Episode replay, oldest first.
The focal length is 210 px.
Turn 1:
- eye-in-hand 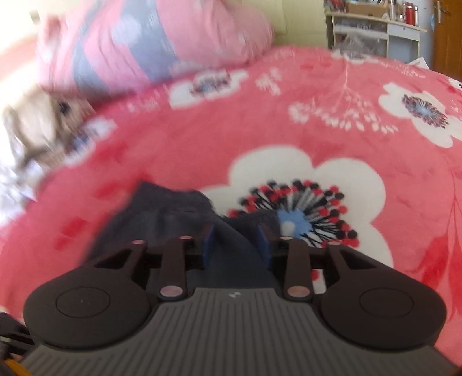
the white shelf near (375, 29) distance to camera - 1077 millimeters
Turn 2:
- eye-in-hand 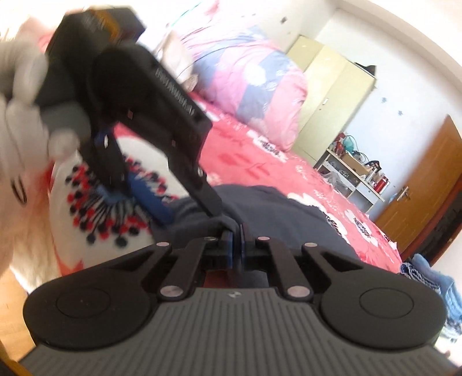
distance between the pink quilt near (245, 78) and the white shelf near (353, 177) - 1723 millimeters
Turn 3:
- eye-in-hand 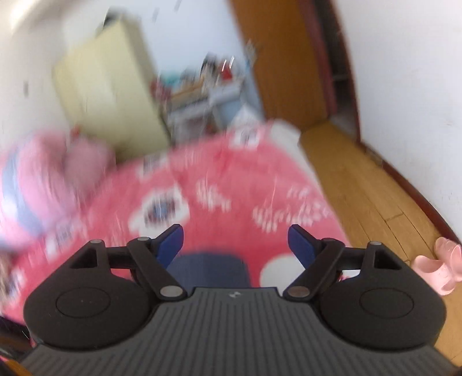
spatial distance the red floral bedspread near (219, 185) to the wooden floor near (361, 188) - 1000 millimeters
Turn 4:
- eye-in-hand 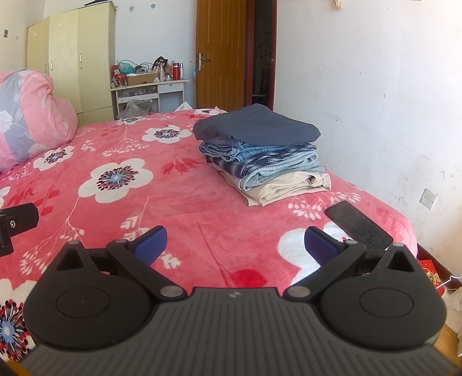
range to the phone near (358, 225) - 379 millimeters
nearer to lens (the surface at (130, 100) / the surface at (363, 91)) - The surface at (363, 91)
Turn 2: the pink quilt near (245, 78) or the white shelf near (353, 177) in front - The pink quilt
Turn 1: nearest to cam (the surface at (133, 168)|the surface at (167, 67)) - The surface at (133, 168)
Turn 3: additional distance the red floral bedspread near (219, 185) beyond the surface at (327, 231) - 290 millimeters
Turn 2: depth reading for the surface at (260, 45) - 925 millimeters
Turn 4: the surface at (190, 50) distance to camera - 2249 millimeters
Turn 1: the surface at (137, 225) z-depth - 184 millimeters
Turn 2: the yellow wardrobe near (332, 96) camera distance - 2036 millimeters
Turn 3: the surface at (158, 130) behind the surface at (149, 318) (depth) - 1861 millimeters
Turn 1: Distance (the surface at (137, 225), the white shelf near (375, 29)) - 1897 millimeters
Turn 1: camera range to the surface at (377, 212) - 185 millimeters
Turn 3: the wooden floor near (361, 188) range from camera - 1195 millimeters
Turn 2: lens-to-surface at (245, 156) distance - 660 millimeters
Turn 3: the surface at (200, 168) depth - 858 millimeters
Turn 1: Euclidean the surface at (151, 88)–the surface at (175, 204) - 610 millimeters
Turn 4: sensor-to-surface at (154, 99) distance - 2083 millimeters
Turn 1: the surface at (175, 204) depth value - 183 millimeters
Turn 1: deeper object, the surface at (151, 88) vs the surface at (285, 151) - The surface at (151, 88)
